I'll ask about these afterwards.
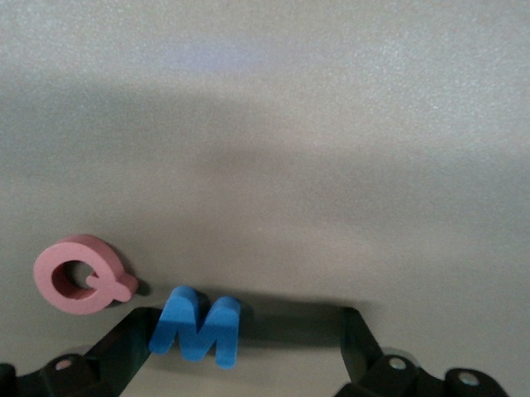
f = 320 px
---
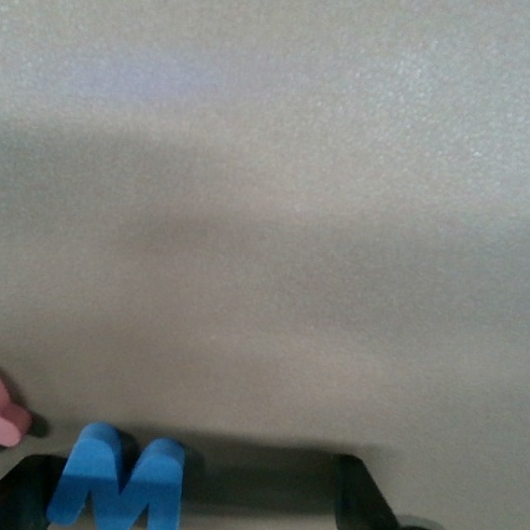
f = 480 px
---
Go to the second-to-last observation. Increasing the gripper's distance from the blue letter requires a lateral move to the right.
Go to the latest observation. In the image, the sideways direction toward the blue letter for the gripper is left.
